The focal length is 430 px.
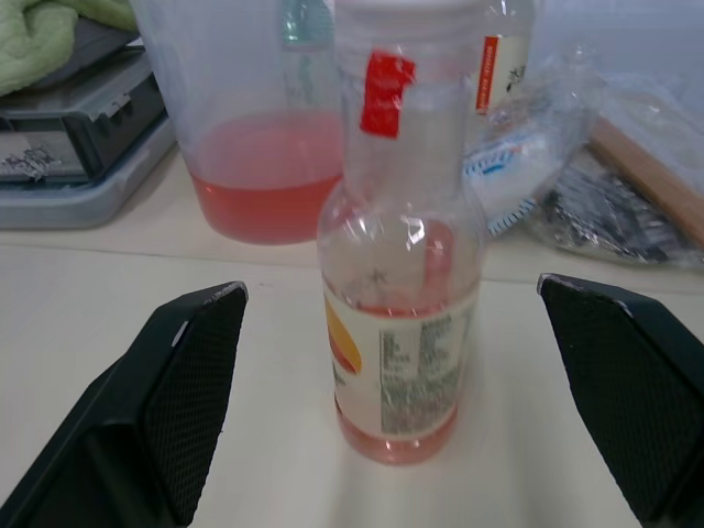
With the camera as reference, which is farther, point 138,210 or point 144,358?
point 138,210

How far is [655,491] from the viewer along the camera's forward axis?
0.066 m

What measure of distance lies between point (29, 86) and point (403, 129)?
395 millimetres

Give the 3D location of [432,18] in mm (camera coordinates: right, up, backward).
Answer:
(17, 52, -93)

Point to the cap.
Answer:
[399, 14]

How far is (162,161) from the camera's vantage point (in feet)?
1.539

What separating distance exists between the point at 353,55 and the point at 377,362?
104 millimetres

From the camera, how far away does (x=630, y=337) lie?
0.231ft

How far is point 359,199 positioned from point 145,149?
1.218 feet

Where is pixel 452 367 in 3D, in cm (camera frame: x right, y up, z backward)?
(3.9, -4.2, -16.9)

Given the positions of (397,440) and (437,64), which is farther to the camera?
(397,440)

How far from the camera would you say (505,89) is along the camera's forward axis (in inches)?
16.75

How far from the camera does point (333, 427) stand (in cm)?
22.1

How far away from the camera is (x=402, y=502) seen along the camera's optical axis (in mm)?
193

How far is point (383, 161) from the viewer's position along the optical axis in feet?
0.397

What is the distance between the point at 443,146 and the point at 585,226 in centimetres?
23.4

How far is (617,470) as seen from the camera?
0.075m

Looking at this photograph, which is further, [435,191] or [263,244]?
[263,244]
